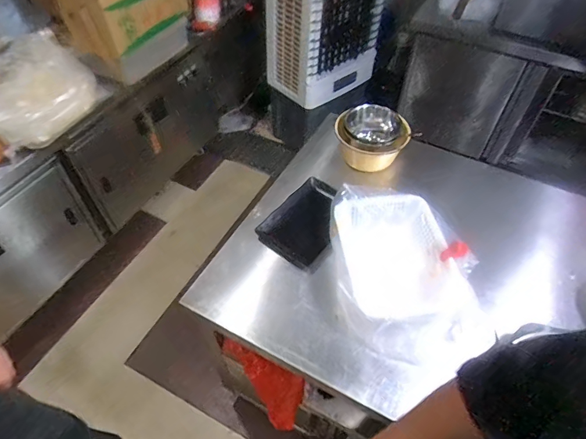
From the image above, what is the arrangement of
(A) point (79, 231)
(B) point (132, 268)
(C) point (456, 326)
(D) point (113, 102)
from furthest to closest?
(B) point (132, 268), (A) point (79, 231), (D) point (113, 102), (C) point (456, 326)

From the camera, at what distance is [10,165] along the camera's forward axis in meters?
1.274

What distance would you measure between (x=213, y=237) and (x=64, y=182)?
76.2cm

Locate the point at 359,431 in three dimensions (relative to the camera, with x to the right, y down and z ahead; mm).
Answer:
(171, 546, 1056)

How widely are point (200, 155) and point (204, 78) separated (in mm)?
469

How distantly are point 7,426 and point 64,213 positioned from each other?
2.510 ft

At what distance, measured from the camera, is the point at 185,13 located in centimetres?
167.1

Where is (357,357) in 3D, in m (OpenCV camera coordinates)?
(0.138, 0.296, 0.881)

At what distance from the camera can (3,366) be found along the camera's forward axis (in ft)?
2.784

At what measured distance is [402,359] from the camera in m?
0.876

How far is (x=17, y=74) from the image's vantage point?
135.0 centimetres

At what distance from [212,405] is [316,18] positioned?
1.722 meters

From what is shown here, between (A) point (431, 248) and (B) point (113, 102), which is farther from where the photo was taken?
(B) point (113, 102)

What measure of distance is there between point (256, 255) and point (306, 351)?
269 millimetres

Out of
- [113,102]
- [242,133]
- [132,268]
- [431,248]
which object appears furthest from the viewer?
[242,133]

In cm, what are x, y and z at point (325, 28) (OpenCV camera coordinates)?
(16.0, -94.7, 203.2)

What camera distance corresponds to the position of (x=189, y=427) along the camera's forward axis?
1.563 m

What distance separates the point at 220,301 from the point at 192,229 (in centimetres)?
119.3

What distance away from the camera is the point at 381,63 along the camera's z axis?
2746 mm

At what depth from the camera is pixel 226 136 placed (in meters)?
2.651

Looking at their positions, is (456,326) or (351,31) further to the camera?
(351,31)

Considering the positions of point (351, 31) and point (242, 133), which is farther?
point (242, 133)

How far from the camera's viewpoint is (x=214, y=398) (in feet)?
5.181
